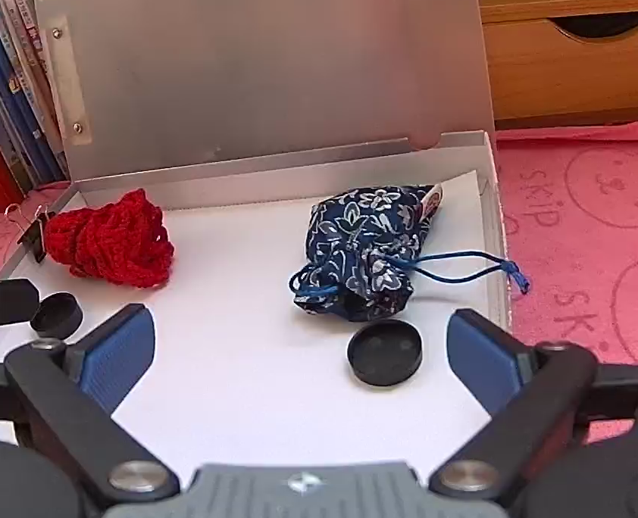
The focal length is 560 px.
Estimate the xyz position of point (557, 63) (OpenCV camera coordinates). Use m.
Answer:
(0.154, -0.121, 0.323)

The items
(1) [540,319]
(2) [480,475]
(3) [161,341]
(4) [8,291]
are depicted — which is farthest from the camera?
(3) [161,341]

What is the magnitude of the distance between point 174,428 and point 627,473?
0.739 feet

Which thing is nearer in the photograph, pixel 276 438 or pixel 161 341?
pixel 276 438

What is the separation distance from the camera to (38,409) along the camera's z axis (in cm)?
7.0

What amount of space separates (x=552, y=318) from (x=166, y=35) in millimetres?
293

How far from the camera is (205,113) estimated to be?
364 millimetres

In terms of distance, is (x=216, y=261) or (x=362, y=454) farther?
(x=216, y=261)

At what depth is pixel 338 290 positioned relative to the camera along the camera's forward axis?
264 millimetres

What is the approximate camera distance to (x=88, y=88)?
37.5cm

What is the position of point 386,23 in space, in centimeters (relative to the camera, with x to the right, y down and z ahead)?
(4.0, -13.7, 30.8)

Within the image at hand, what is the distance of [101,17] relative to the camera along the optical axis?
35.0 centimetres

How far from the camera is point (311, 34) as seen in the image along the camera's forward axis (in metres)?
0.32

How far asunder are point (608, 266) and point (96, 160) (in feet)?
1.15

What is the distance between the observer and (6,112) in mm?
417

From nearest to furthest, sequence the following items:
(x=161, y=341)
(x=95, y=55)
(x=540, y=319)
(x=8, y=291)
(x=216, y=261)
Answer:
(x=8, y=291)
(x=540, y=319)
(x=161, y=341)
(x=216, y=261)
(x=95, y=55)

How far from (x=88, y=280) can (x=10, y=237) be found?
136 mm

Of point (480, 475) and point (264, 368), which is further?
point (264, 368)

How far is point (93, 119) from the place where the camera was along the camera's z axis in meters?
0.38

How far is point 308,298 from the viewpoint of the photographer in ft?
0.88

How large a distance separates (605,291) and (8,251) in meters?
0.42

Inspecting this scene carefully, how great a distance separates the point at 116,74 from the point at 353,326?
24.7 centimetres

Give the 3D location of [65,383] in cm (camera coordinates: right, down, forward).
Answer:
(-3.8, 2.0, 7.9)
